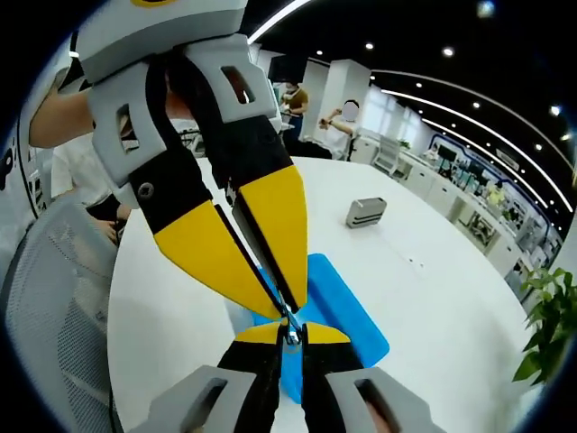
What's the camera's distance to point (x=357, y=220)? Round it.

43 cm

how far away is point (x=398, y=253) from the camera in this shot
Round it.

40 cm

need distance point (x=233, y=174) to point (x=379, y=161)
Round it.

294 cm

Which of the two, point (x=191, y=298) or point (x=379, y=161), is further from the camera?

point (x=379, y=161)

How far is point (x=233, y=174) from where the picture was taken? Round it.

6 cm

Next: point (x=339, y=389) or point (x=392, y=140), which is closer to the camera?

point (x=339, y=389)

